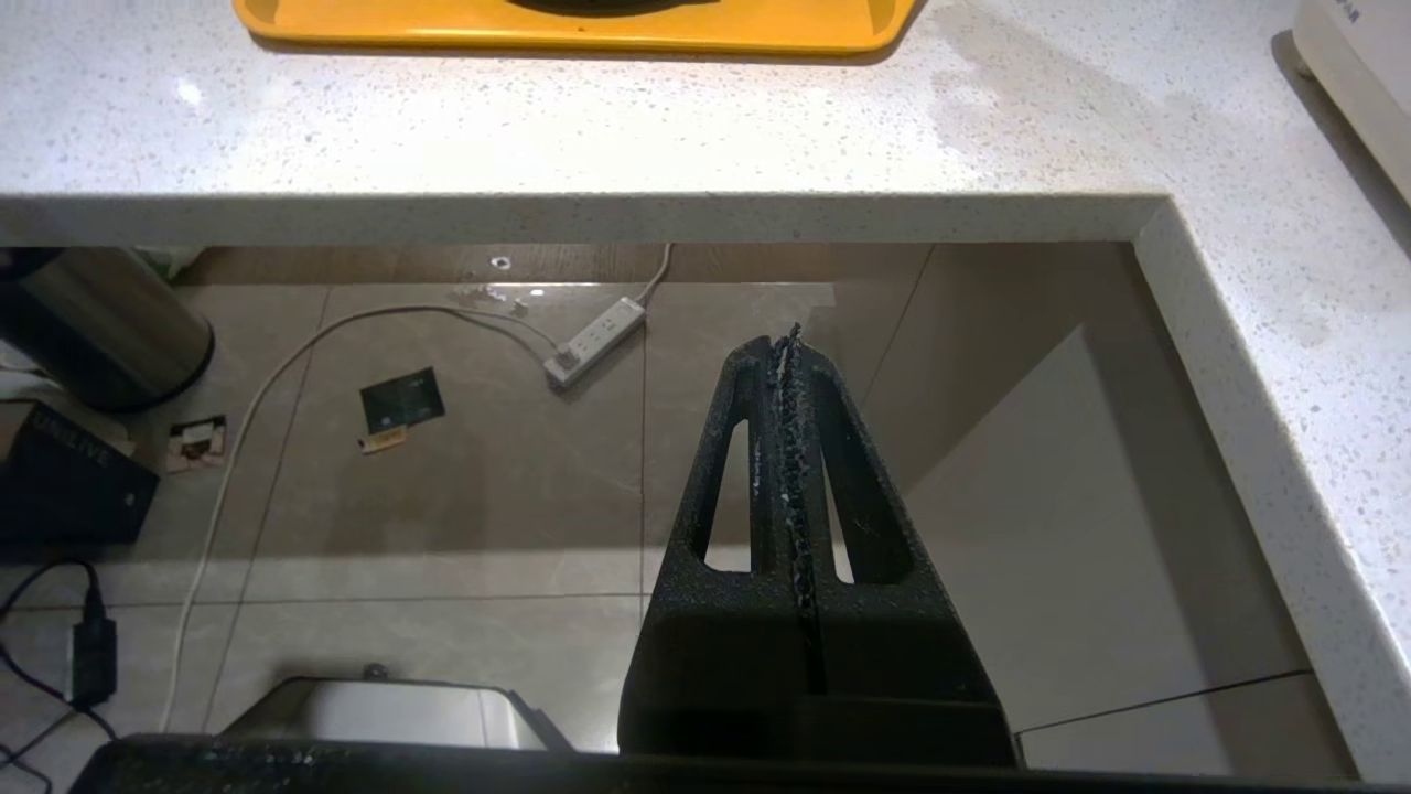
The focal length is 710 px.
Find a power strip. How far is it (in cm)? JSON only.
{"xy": [585, 349], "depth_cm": 126.9}
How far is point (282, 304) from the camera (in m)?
1.32
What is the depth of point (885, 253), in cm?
97.9
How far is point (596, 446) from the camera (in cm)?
120.8
